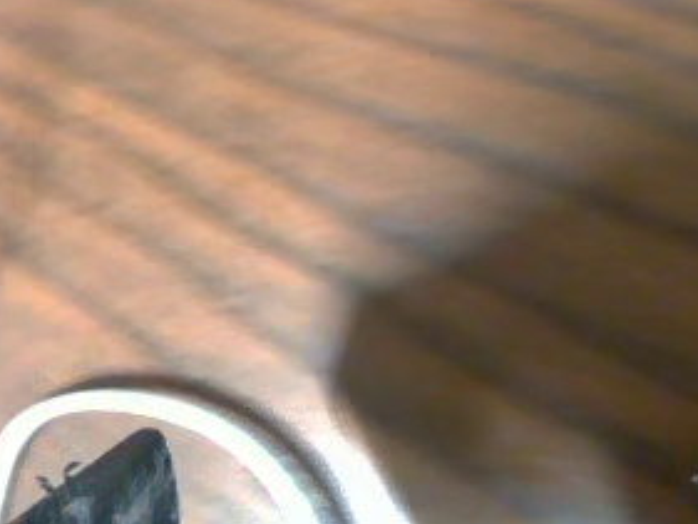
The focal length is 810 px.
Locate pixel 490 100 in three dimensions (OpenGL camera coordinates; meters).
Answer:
(0.020, 0.022, -0.108)

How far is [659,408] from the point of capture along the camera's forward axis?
3.88 inches

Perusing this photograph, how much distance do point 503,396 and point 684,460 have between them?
0.024m

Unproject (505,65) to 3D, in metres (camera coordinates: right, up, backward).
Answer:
(0.021, 0.027, -0.107)

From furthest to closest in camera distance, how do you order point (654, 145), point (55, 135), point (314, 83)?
point (55, 135) > point (314, 83) > point (654, 145)

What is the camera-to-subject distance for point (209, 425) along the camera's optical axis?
131 mm

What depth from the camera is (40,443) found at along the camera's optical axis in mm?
148

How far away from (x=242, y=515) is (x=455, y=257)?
2.10 inches

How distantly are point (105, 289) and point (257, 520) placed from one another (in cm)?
4.6

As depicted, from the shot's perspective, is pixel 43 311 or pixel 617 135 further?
pixel 43 311

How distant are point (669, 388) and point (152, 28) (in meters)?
0.098

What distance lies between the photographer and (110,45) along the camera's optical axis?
139 mm

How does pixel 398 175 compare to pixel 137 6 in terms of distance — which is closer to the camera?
pixel 398 175

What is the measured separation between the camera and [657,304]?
9.8 cm

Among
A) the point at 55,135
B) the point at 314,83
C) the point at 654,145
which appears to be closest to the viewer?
the point at 654,145

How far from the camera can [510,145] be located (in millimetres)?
107

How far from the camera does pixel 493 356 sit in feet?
0.357

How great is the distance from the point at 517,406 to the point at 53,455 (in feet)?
0.278

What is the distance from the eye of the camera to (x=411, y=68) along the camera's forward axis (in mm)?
114

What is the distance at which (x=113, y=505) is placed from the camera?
84 millimetres

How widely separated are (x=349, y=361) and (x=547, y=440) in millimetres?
31

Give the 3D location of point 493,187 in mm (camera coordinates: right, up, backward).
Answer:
(20, 10, -108)

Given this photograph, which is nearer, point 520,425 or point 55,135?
point 520,425
